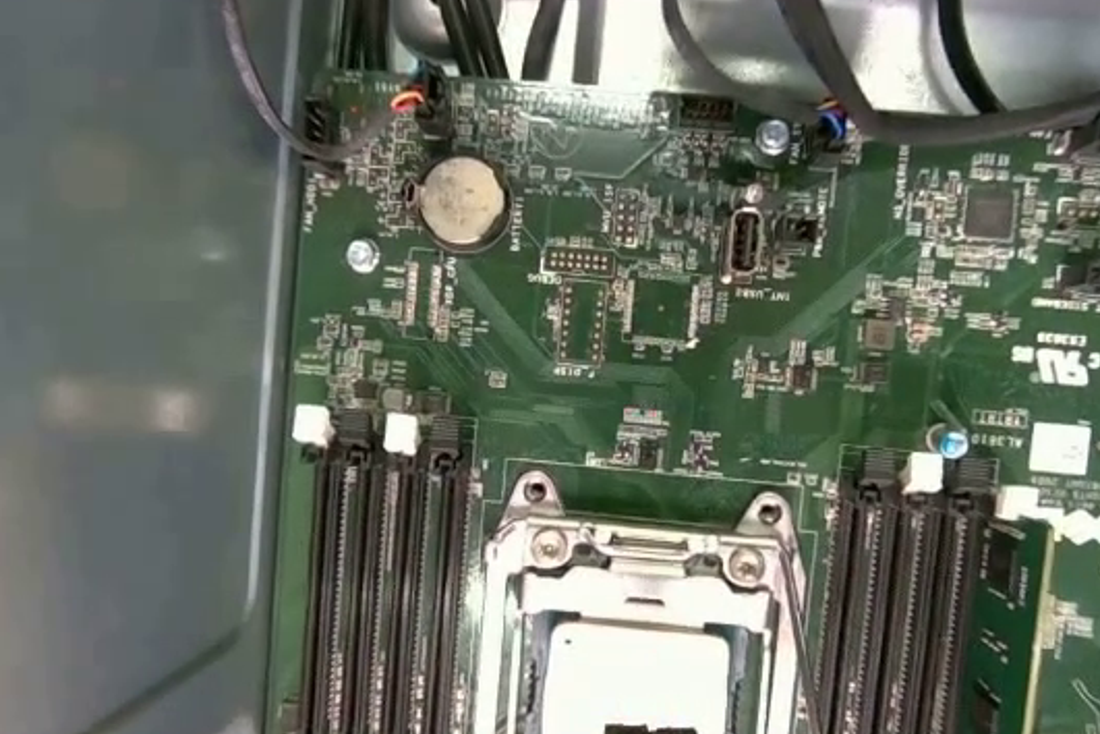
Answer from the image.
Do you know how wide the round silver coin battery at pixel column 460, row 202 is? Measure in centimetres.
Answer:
About 2.0 cm.
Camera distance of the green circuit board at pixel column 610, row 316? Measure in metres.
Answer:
About 0.195 m.
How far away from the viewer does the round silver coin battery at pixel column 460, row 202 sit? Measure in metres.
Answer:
About 0.189 m.
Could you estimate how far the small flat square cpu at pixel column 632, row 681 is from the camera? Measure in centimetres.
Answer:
About 19.0 cm.
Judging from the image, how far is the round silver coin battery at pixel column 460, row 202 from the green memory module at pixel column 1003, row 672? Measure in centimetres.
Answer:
About 15.7 cm.
